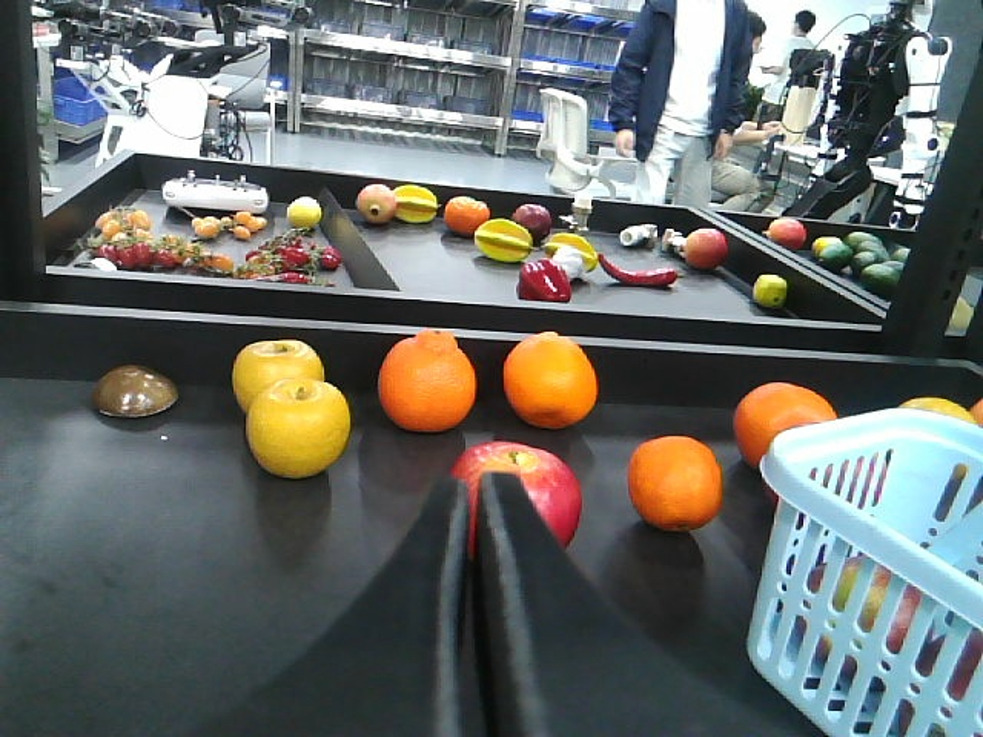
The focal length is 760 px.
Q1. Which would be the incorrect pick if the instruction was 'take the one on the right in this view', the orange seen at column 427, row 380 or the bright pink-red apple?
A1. the orange

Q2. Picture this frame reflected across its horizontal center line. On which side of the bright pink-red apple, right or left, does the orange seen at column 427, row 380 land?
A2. left

